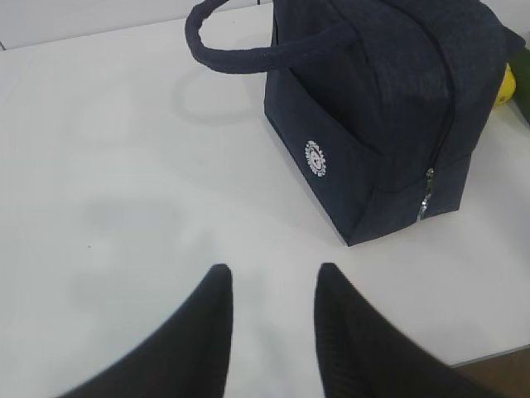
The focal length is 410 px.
- Given the gripper's current pointing direction, how far ahead of the fingertips is the small white round logo? Give it in mm. Reply in plain English.
- 266 millimeters or so.
- Gripper-to-lunch bag located at (382, 90) alignment offset, please. Give it in mm. Reply in plain English.
- Move 73 millimeters to the right and 38 millimeters up to align with the lunch bag located at (382, 90).
- For alignment with the small white round logo, is a rightward move of the end effector required?
- Yes.
- Along the approach direction, how far is the lunch bag located at (382, 90) past the fingertips? Give it in mm. Reply in plain English.
- 174 millimeters along the approach axis.
